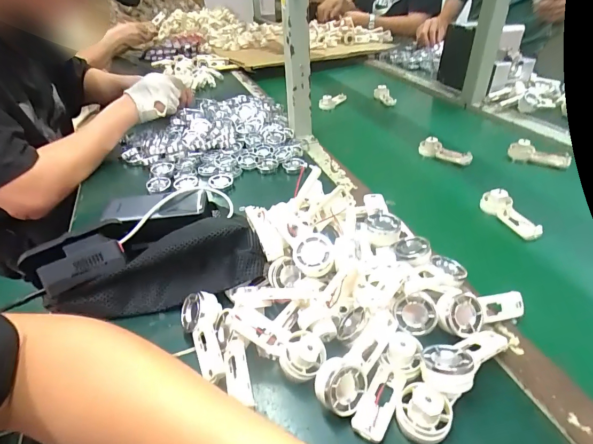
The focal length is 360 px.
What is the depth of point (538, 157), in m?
0.61
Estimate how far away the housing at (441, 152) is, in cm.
65.3
